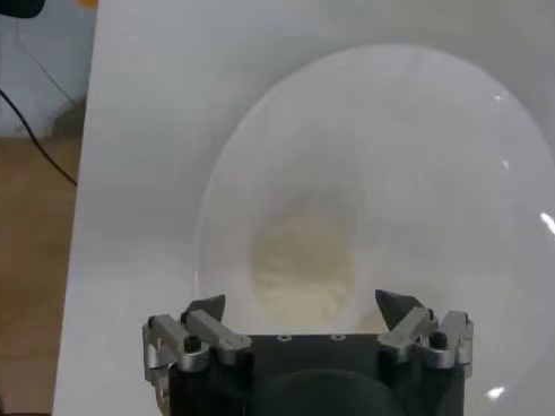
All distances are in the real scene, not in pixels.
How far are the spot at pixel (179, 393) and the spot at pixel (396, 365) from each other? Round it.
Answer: Best guess: 8 cm.
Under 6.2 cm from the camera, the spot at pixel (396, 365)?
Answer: no
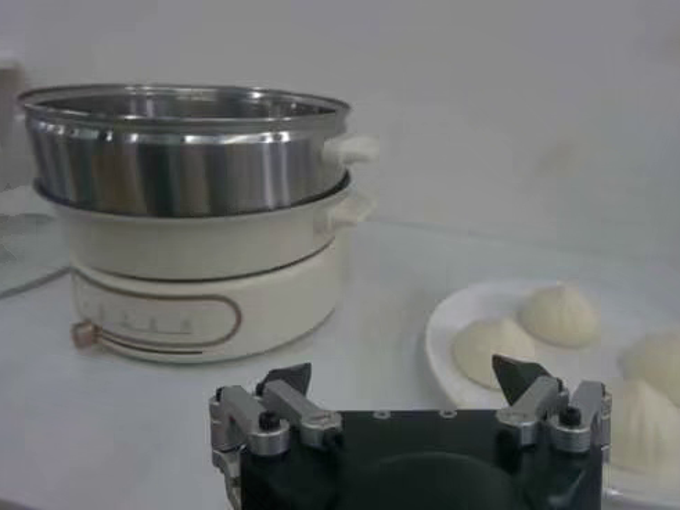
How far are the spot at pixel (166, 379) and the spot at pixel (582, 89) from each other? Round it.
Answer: Best guess: 65 cm.
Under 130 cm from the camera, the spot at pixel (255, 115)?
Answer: yes
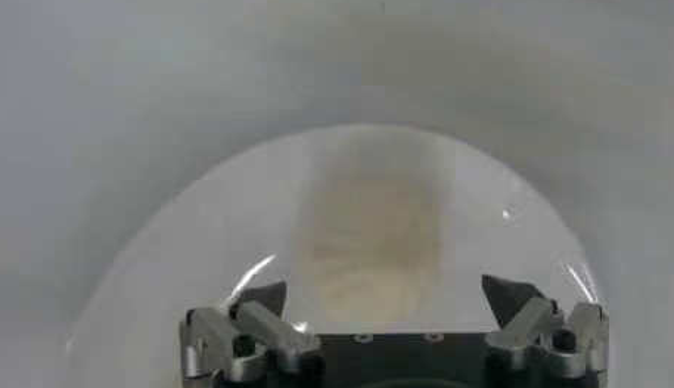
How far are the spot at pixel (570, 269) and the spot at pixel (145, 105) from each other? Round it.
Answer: Best guess: 26 cm.
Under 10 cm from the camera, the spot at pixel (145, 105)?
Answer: no
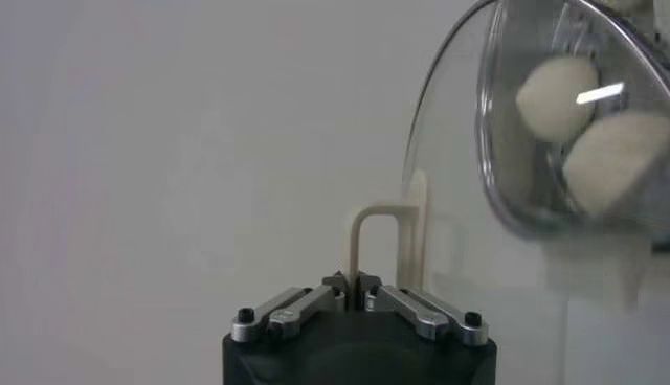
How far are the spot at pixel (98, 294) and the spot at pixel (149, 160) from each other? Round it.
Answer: Best guess: 24 cm.
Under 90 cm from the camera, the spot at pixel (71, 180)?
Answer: yes
